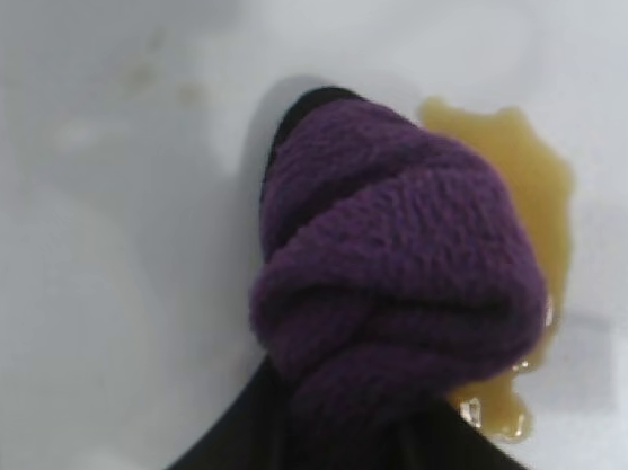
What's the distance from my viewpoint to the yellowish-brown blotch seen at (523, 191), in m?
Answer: Around 0.136 m
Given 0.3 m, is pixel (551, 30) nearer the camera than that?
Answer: Yes
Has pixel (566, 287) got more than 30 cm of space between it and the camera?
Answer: No
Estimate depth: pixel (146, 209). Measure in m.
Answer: Around 0.143 m
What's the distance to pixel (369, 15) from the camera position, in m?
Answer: Around 0.138 m
